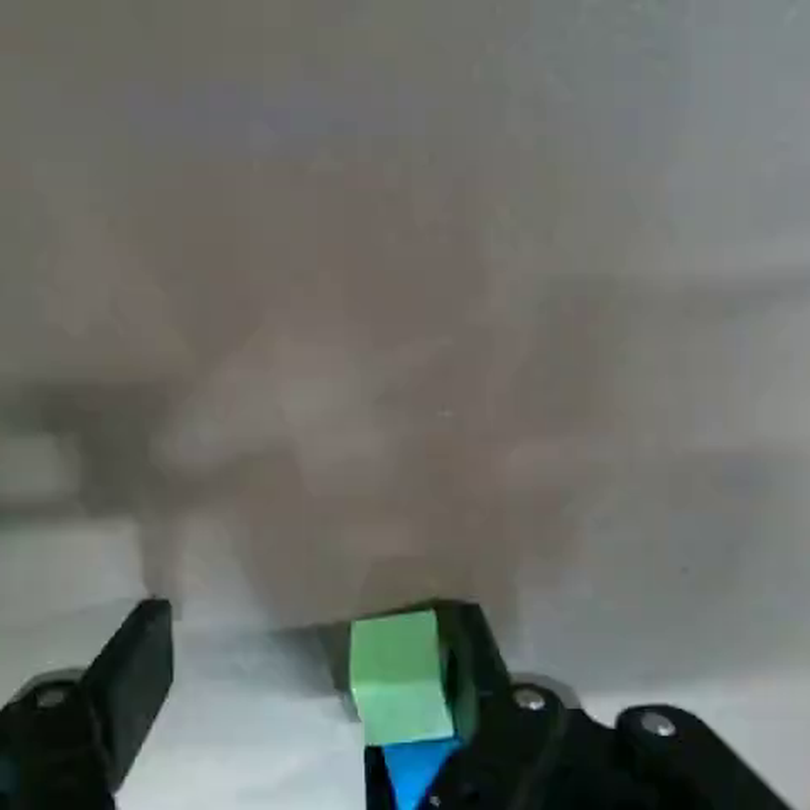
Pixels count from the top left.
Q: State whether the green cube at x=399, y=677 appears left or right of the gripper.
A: The answer is right.
